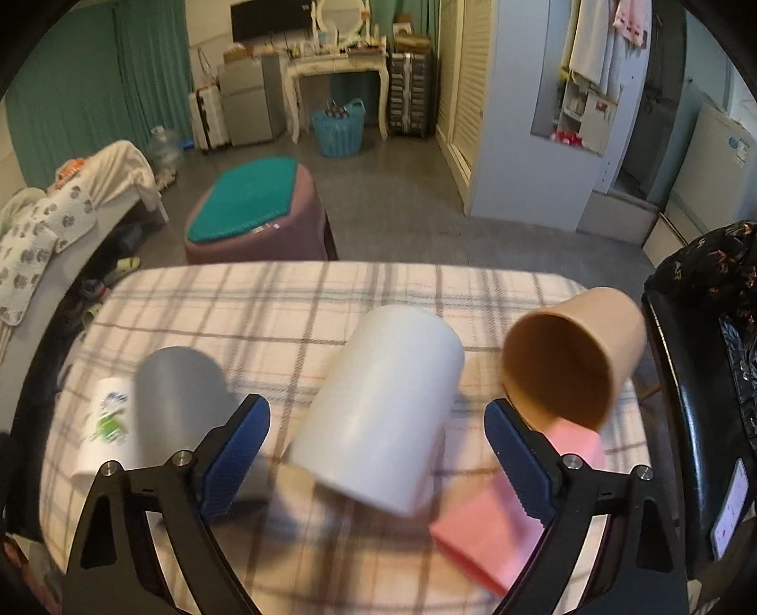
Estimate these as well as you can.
The plain white cylindrical cup at 366,438 and the tan cup at 571,355 are 19.0 cm apart.
In reality, the plain white cylindrical cup at 366,438 is 6.0 cm wide.
